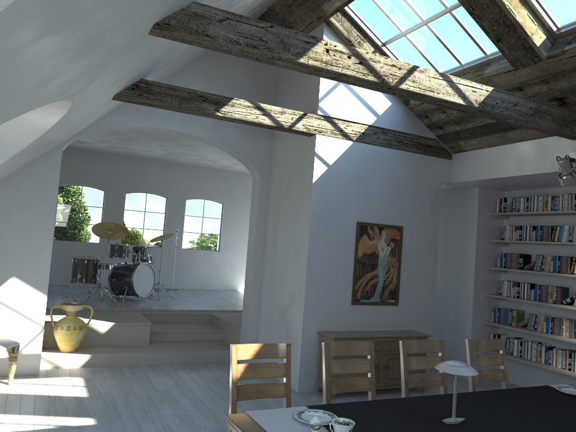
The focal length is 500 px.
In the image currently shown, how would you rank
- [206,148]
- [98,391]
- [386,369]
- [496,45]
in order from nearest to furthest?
[496,45], [98,391], [386,369], [206,148]

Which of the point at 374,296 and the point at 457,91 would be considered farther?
the point at 374,296

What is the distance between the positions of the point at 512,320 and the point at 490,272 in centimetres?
74

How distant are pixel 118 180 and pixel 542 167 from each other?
8655 millimetres

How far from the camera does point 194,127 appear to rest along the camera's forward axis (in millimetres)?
6697

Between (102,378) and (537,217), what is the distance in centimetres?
608

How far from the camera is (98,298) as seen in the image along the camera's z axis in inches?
348

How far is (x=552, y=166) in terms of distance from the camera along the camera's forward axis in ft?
18.5

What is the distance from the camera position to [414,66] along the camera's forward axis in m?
4.24

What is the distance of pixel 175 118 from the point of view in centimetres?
658

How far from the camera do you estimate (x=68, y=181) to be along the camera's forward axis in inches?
422

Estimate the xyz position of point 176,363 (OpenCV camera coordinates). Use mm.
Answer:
(-1520, 2010, 6790)

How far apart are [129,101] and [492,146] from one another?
4462mm

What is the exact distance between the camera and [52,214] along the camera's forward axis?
5.91 meters

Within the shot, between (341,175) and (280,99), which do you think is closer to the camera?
(341,175)

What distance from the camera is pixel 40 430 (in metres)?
4.24

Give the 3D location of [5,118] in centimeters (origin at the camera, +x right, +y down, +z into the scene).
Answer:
(-176, -60, 310)

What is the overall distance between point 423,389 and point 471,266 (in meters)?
1.98

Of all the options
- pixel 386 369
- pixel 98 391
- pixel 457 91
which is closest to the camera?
pixel 457 91

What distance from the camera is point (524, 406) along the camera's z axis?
341 cm

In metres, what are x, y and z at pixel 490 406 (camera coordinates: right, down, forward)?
(1.36, 1.28, 3.35)

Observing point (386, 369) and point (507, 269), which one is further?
point (507, 269)

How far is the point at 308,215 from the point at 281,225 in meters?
0.75
